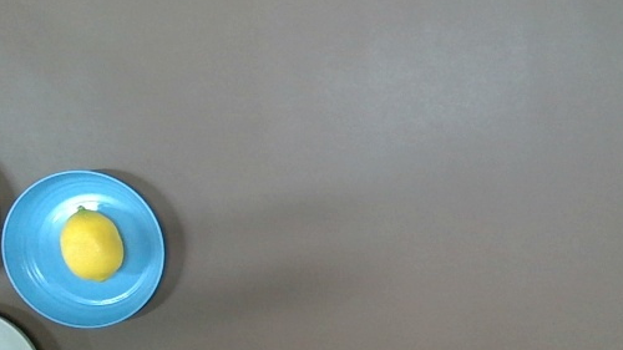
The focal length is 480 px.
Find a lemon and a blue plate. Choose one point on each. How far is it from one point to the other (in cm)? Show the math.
Lemon: at (92, 252), depth: about 55.2 cm
Blue plate: at (76, 302), depth: about 60.9 cm
Difference across the image: about 8.8 cm
Depth difference = 60.9 - 55.2 = 5.7 cm
Distance = sqrt(difference across the image^2 + depth difference^2) = sqrt(8.8^2 + 5.7^2) = 10.5 cm
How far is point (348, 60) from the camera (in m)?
0.590
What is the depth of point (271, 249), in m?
0.616
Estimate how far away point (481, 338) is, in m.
0.631
